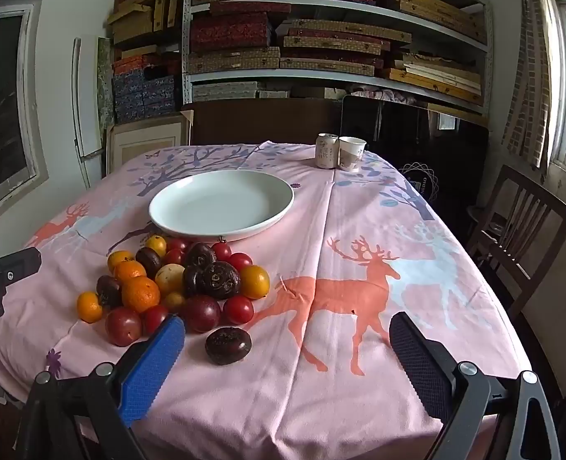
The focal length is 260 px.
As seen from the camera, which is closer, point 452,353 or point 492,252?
point 452,353

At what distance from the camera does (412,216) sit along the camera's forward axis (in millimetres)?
441

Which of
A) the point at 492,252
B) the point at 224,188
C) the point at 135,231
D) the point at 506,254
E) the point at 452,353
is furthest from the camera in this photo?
the point at 492,252

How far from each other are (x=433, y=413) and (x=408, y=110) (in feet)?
4.838

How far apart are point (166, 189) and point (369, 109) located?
1.156 metres

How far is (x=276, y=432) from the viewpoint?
0.143 m

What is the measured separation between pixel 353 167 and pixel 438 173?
0.991m

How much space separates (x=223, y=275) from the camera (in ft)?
0.828

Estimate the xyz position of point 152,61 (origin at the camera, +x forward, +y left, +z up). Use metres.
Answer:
(1.364, 0.943, 1.231)

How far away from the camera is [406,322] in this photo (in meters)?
0.092

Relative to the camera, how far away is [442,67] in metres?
1.113

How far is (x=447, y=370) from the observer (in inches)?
2.37

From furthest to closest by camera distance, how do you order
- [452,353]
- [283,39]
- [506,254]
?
[283,39] → [506,254] → [452,353]

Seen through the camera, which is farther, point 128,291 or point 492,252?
point 492,252

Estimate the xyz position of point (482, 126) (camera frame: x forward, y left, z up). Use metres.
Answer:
(1.157, -1.265, 0.689)

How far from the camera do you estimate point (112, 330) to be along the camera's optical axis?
0.637 ft

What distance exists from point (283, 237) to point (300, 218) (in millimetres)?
67

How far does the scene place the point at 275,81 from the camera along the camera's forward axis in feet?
4.513

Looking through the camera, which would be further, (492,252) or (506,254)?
(492,252)

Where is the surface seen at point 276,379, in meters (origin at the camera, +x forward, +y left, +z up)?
(0.188, 0.006, -0.126)

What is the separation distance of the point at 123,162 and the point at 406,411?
1802mm

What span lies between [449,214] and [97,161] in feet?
7.796

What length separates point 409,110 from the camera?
117.0 cm
